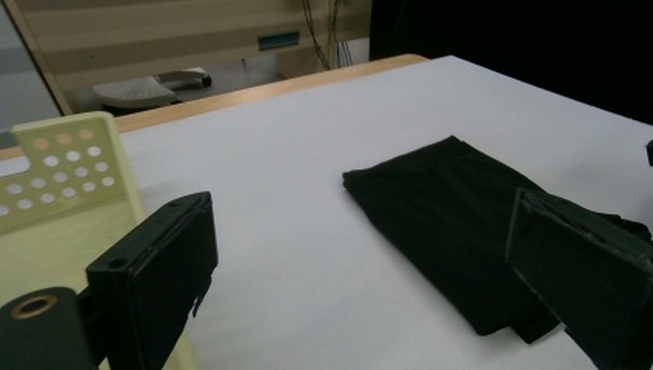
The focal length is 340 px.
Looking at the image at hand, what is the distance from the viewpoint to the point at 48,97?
1.126 metres

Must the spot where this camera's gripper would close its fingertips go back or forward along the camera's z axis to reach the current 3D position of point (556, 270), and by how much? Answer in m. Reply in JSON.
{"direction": "back", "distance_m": 0.038}

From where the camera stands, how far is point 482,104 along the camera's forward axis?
1.624 feet

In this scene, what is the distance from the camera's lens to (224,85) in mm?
1965

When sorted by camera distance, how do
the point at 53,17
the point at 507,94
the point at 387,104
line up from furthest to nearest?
1. the point at 53,17
2. the point at 507,94
3. the point at 387,104

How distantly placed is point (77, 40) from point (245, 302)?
4.287 ft

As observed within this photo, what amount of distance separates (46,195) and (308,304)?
244 millimetres

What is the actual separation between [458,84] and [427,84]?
0.171 feet

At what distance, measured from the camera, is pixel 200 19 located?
1285 mm

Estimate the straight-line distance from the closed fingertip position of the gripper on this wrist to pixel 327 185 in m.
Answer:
0.225

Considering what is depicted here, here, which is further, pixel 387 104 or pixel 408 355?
pixel 387 104

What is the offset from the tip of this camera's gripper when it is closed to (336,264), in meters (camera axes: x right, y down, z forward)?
(-0.002, 0.055, 0.149)

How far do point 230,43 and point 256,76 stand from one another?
2.315ft

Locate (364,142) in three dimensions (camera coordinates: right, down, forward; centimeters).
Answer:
(4.5, -5.1, 40.4)

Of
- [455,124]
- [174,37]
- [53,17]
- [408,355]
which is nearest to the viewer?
[408,355]

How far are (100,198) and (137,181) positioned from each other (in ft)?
0.139

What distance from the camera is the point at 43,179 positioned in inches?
10.70

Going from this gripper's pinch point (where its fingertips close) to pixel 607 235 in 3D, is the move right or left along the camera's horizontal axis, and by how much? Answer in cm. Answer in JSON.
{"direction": "right", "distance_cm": 4.7}

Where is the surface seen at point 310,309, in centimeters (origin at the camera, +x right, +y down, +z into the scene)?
(-1.1, 8.6, 23.2)

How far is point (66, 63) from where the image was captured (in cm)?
112.8

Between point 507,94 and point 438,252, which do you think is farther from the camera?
point 507,94

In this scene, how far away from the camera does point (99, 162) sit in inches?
11.33

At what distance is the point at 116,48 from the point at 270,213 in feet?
4.073

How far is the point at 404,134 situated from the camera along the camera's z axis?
16.50 inches

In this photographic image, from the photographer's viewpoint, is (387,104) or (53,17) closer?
(387,104)

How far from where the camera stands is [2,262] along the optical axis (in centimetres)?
25.4

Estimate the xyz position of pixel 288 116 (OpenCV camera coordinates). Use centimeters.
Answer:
(-5.1, -9.3, 45.1)
